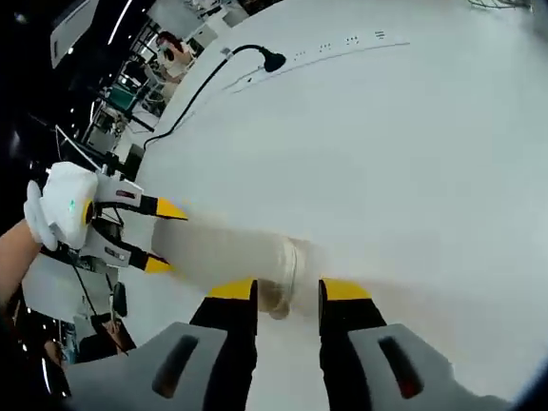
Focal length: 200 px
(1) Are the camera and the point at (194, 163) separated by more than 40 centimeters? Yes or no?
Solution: no
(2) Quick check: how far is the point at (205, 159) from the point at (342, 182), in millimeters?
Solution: 216 millimeters
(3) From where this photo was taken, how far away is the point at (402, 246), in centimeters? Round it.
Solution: 12 centimeters
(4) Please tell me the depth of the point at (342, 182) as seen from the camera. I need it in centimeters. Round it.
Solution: 16 centimeters
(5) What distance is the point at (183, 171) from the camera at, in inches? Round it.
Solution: 13 inches
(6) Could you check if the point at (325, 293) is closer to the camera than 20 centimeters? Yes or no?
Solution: yes
